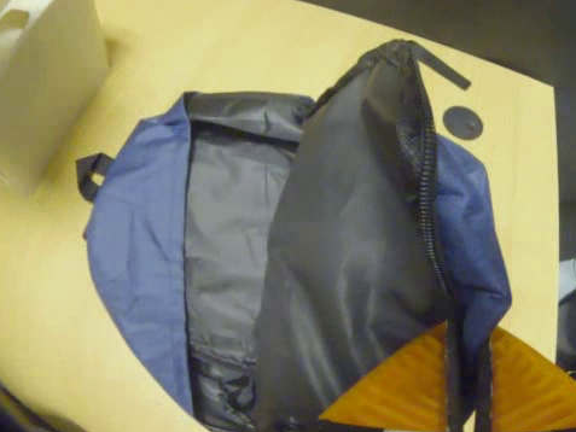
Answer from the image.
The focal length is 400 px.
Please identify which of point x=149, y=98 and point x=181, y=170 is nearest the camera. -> Point x=181, y=170 is nearer.
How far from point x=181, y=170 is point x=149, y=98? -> 154 mm
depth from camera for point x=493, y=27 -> Looks like 424 mm.
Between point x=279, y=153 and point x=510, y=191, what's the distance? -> That's roughly 275 mm.
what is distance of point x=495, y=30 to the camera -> Maybe 428 mm.
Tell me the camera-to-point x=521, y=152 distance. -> It's roughly 439 mm from the lens.
